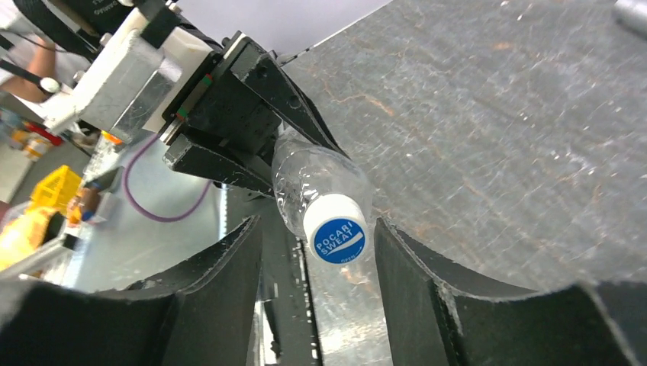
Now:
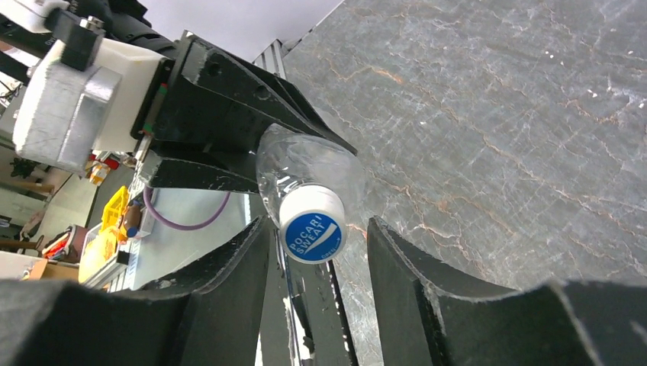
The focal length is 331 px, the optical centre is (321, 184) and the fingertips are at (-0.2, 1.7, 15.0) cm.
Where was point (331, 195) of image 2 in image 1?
[357, 206]
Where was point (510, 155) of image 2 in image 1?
[484, 196]
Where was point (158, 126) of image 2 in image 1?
[194, 113]
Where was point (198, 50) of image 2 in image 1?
[251, 52]
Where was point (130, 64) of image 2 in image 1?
[185, 50]
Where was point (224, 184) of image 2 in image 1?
[238, 180]
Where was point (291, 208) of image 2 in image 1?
[322, 212]
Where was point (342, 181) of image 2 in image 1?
[359, 196]
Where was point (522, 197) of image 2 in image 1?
[491, 234]
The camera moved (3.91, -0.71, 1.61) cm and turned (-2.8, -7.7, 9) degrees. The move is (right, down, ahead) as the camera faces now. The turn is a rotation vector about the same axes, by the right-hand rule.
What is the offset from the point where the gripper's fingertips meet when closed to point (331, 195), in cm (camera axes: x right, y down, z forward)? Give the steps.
In image 1: (357, 206)
Lens distortion: small
With the camera's turn undone = (357, 206) rotated by (2.8, 7.7, -9) degrees = (405, 181)
Disparity in x = 405 - 331 = 74 px
Pixels from centre = 405 - 321 = 84 px
Depth = (focal length * move right - pixels from centre * move ahead) / disparity = (331 * 3.91 - 84 * 1.61) / 74 = (1294.21 - 135.24) / 74 = 1158.97 / 74 = 15.7 cm
Right of the camera = (x - centre x) * depth / focal length = (331 - 321) * 15.7 / 331 = 0.5 cm
Down from the camera = (y - centre y) * depth / focal length = (195 - 184) * 15.7 / 331 = 0.5 cm
From the fingertips = (right, down, depth) - fingertips = (0.5, 0.5, 15.7) - (-0.2, 1.7, 15.0) = (0.7, -1.2, 0.7) cm
Is that point where the fingertips would close? maybe
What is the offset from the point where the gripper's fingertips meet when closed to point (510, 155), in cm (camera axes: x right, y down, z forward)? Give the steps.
In image 1: (484, 196)
Lens distortion: small
With the camera's turn undone = (484, 196) rotated by (2.8, 7.7, -9) degrees = (542, 149)
Disparity in x = 542 - 510 = 32 px
Pixels from centre = 542 - 321 = 221 px
Depth = (focal length * move right - pixels from centre * move ahead) / disparity = (331 * 3.91 - 221 * 1.61) / 32 = (1294.21 - 355.81) / 32 = 938.4 / 32 = 29.3 cm
Right of the camera = (x - centre x) * depth / focal length = (510 - 321) * 29.3 / 331 = 16.7 cm
Down from the camera = (y - centre y) * depth / focal length = (155 - 184) * 29.3 / 331 = -2.6 cm
From the fingertips = (right, down, depth) - fingertips = (16.7, -2.6, 29.3) - (-0.2, 1.7, 15.0) = (16.9, -4.3, 14.3) cm
Is that point where the fingertips would close? no
